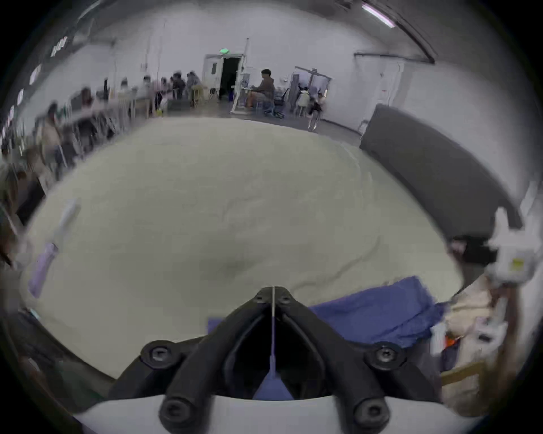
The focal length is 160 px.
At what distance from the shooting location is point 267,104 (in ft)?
12.152

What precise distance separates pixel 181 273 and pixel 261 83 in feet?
14.020

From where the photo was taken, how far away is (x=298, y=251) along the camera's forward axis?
1.101 ft

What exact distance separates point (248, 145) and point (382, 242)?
67.6 cm

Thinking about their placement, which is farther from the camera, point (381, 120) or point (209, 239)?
point (381, 120)

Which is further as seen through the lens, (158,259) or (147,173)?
(147,173)

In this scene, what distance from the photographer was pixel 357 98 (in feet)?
17.710

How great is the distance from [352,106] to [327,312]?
8.453 m

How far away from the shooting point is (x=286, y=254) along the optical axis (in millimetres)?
326

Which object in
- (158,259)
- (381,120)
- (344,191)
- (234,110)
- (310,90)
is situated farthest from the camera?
(310,90)

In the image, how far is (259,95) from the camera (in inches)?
122.47

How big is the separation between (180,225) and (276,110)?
4945mm

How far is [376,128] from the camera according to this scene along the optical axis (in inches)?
42.32

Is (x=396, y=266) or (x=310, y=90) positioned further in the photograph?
(x=310, y=90)

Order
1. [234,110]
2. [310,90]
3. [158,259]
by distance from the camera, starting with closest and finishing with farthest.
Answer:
1. [158,259]
2. [234,110]
3. [310,90]

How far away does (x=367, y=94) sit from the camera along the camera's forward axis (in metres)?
5.170

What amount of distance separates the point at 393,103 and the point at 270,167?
7.966 meters

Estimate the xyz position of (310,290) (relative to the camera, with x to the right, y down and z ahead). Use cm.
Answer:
(7.2, 13.6, 27.8)

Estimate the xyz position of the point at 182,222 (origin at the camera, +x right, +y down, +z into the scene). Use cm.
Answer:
(-19.7, 1.0, 32.0)

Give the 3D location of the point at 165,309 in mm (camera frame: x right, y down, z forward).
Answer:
(-169, 146, 192)

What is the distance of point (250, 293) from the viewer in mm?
252

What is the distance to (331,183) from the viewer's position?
59.8cm

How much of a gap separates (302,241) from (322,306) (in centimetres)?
15.2
